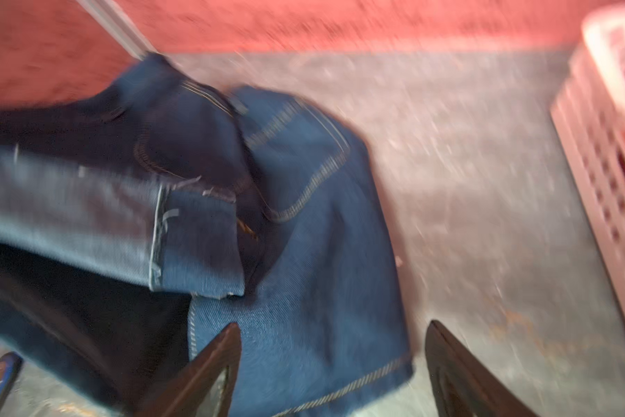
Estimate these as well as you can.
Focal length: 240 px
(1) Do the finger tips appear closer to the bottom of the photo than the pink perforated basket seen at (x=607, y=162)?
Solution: yes
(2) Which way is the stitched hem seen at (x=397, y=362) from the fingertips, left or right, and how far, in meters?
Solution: right by 0.053 metres
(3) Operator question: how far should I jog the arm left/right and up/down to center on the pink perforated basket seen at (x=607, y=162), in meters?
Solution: right by 0.214 metres, then up by 0.032 metres
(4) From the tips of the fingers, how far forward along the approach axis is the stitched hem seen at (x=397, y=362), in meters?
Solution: 0.046 metres
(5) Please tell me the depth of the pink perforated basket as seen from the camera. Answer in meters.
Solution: 0.178 metres
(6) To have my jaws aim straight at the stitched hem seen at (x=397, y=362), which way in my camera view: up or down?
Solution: down
